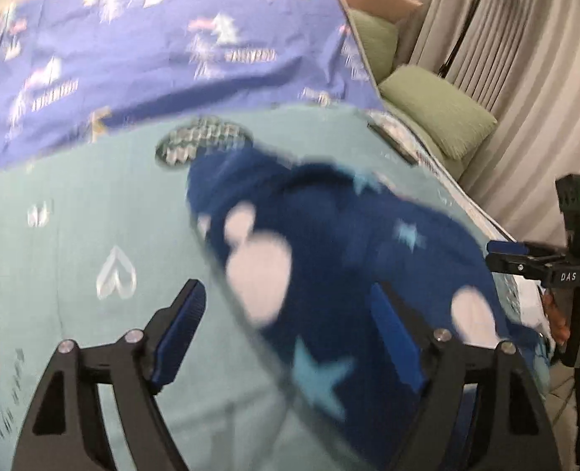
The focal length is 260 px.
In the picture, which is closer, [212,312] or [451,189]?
[212,312]

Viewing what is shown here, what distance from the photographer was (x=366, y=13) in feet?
2.691

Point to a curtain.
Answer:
[549,91]

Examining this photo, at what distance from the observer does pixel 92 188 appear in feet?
0.761

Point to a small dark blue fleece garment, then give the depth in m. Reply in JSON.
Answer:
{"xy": [340, 245], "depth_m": 0.153}

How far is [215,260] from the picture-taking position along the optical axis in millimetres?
218

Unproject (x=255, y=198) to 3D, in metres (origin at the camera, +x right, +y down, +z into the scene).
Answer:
(-0.026, -0.028, 0.191)

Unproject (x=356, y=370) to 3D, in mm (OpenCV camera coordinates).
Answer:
(34, 69, 116)

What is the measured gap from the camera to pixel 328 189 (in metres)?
0.190

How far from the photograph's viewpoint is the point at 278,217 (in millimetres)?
175

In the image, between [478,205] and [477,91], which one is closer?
[477,91]

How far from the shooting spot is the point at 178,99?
492mm

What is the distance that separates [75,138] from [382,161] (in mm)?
606

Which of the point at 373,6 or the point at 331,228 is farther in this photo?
the point at 373,6

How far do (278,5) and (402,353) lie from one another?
41.44 inches

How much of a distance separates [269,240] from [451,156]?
35.95 inches

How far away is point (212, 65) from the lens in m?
0.551

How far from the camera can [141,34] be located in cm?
47.9

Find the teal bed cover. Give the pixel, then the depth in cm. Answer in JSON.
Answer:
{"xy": [68, 212], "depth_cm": 20.5}

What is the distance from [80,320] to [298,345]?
6.85 inches
